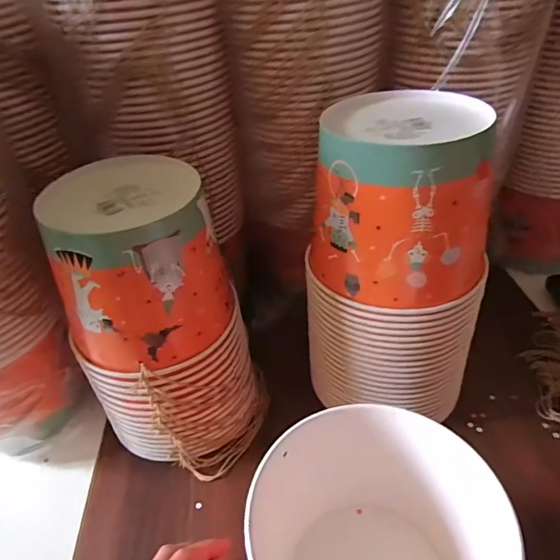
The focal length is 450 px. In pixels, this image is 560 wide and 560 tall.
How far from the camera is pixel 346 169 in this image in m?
0.327

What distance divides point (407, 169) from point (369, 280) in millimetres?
96

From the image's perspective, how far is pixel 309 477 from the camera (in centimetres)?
34.4

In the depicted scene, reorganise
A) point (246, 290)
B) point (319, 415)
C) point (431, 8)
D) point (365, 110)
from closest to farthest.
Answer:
point (319, 415) → point (365, 110) → point (431, 8) → point (246, 290)

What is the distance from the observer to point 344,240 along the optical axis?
0.357 m

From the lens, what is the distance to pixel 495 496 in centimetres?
28.6

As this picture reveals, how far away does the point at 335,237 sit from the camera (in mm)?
362

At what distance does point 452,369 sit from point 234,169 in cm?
33.8

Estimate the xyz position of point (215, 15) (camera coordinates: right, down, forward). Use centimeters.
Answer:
(-6.4, -26.4, 44.5)

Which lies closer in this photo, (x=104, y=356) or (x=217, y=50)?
(x=104, y=356)

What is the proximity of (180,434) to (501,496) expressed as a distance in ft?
0.925

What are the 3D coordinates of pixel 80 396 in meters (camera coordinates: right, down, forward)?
(-0.226, 0.131, 0.504)

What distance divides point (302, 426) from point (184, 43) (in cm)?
37.8

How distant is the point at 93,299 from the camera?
34.4 centimetres

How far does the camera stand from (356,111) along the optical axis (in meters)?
0.379

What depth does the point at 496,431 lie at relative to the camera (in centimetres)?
47.1

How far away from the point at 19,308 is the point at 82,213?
14.2 centimetres

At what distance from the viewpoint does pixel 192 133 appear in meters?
0.499

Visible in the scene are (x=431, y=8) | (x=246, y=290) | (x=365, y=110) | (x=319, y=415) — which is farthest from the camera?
(x=246, y=290)

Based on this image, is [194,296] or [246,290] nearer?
[194,296]

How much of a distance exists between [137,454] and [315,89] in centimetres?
43.0

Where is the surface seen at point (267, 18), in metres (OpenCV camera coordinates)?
(-0.012, -0.248, 0.423)

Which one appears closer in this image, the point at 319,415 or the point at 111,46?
the point at 319,415
